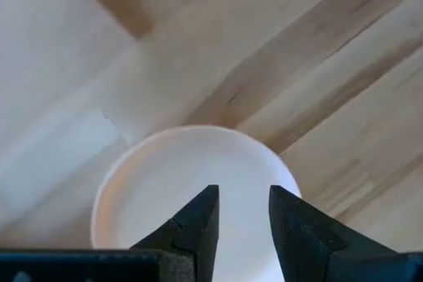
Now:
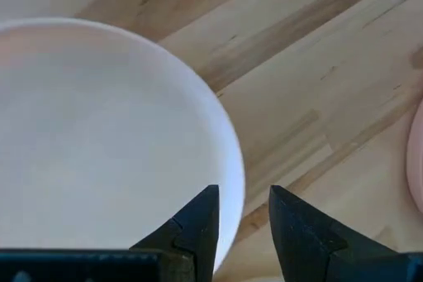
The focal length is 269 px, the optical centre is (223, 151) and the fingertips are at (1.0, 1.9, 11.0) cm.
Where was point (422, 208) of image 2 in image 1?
out of view
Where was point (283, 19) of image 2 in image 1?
[328, 95]
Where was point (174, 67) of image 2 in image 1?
[246, 143]
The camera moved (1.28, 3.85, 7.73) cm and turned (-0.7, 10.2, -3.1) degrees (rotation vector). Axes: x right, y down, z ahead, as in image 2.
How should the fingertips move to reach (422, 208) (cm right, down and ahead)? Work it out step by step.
Same point in image 1: out of view, so can't triangulate
Depth by eye ≈ 23.4 cm
Right of the camera ≈ 17.6 cm
Down from the camera ≈ 5.1 cm
From the fingertips = (right, down, depth) - fingertips = (17.6, 5.1, 23.4) - (1.0, 1.9, 11.0) = (16.6, 3.2, 12.4) cm
Is that point where the fingertips would close? no
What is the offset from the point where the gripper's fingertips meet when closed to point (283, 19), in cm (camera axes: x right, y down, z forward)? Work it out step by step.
Same point in image 1: (328, 95)
Lens distortion: small
With the camera's turn undone = (328, 95) rotated by (0.7, -10.2, 3.1) degrees = (279, 99)
Parallax in y = 99 - 19 = 80 px
Pixels from centre = 99 - 151 = -52 px
Depth = (focal length · move down - pixels from centre · move ahead) / parallax = (269 · 3.85 - (-52) · 7.73) / 80 = (1035.65 - (-401.96)) / 80 = 1437.61 / 80 = 18.0 cm
Right of the camera = (x - centre x) · depth / focal length = (283 - 223) · 18.0 / 269 = 4.0 cm
Down from the camera = (y - centre y) · depth / focal length = (19 - 151) · 18.0 / 269 = -8.8 cm
From the fingertips = (right, down, depth) - fingertips = (4.0, -8.8, 18.0) - (1.0, 1.9, 11.0) = (3.0, -10.7, 7.0) cm
Is that point where the fingertips would close? no
